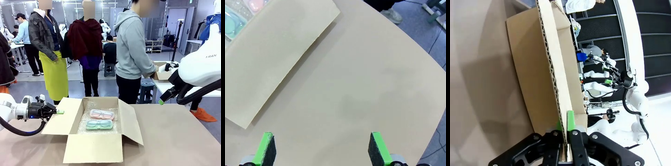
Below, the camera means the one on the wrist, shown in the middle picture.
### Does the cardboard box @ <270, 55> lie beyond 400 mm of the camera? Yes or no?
no

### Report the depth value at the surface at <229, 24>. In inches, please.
13.0 in

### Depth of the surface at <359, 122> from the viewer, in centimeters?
36.7 cm

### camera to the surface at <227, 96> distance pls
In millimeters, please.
269 mm

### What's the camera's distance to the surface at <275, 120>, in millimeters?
344 mm

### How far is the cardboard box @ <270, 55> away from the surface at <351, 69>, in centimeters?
18.0 cm

